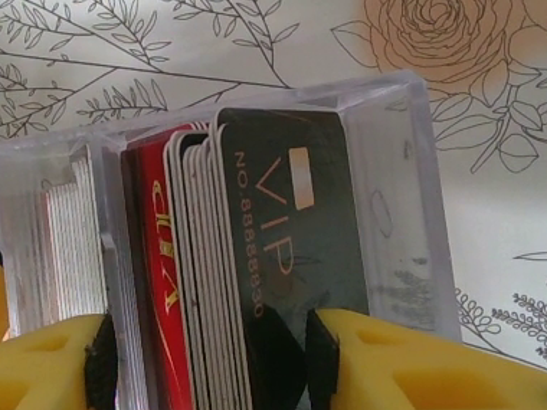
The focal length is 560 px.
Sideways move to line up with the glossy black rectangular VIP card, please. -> 13 mm to the right
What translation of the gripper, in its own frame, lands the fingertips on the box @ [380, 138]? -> 47 mm to the right, 4 mm up and 66 mm forward
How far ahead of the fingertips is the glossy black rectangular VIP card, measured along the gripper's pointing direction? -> about 20 mm
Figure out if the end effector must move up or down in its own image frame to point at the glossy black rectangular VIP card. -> up
